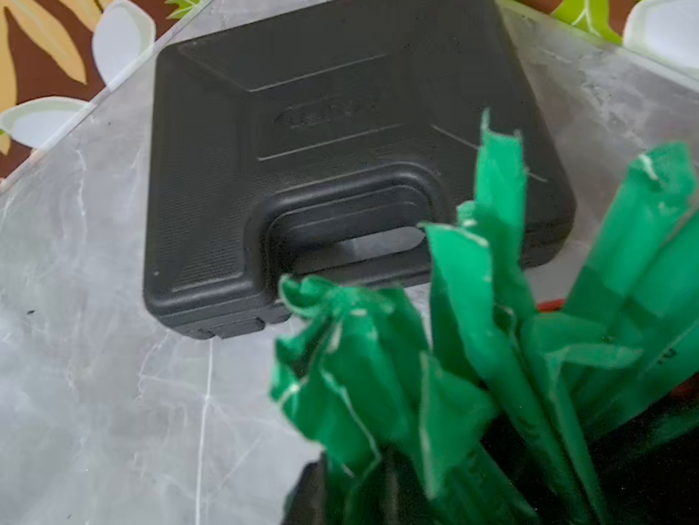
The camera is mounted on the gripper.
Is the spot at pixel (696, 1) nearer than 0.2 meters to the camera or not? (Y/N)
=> N
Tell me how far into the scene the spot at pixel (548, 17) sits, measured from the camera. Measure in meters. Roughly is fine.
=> 0.37 meters
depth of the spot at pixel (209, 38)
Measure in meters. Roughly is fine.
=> 0.32 meters
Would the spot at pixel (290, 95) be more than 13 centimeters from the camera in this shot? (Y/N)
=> Y
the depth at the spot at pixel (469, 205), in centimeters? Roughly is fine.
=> 9 centimeters
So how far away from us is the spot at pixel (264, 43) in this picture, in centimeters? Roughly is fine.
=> 31 centimeters
